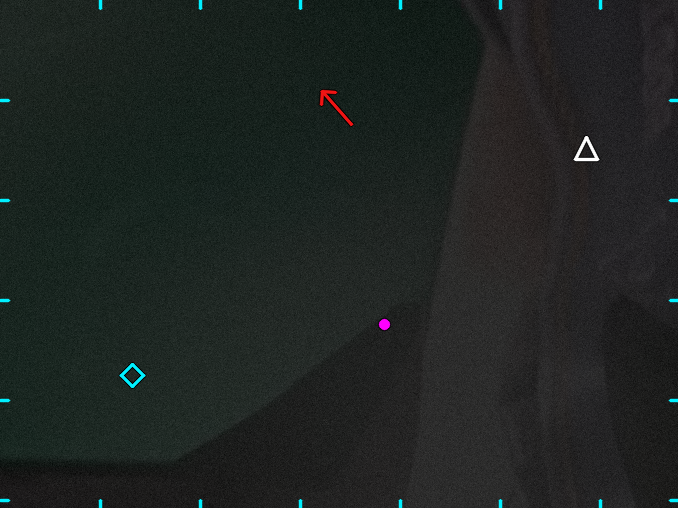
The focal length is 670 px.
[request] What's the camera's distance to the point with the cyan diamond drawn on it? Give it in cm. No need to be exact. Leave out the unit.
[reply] 14
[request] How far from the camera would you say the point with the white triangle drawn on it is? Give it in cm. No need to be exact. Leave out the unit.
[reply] 11
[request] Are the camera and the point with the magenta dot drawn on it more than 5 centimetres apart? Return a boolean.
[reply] True
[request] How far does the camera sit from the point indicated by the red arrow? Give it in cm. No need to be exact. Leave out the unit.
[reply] 13
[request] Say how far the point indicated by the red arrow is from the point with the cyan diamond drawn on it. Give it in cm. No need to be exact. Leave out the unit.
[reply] 7
